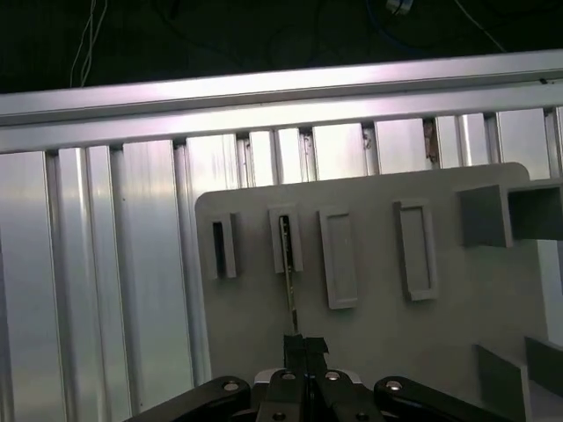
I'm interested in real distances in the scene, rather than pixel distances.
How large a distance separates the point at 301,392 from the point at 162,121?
180 millimetres

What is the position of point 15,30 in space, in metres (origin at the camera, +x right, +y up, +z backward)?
(-0.796, 0.560, -1.039)

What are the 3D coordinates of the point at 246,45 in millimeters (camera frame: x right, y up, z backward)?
(-100, 516, -1045)

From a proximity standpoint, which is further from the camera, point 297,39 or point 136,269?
point 297,39

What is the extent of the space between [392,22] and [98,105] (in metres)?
1.102

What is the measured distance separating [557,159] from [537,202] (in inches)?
2.31

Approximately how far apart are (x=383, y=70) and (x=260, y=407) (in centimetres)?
20.6

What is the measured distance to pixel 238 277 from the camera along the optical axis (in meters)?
0.210

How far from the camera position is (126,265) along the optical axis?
0.216 metres

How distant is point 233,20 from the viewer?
104.5 cm

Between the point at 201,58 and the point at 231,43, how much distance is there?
0.331 ft

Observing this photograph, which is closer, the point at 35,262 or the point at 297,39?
the point at 35,262

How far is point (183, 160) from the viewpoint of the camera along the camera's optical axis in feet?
0.725

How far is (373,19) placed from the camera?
3.484 feet

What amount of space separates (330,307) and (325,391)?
94 millimetres

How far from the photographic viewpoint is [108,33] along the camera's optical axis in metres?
1.039

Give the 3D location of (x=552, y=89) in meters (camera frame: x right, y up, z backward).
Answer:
(0.177, 0.083, -0.224)

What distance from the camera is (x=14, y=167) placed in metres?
0.215

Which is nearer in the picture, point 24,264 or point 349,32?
point 24,264

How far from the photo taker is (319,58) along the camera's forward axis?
1052mm

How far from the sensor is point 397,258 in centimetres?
21.1
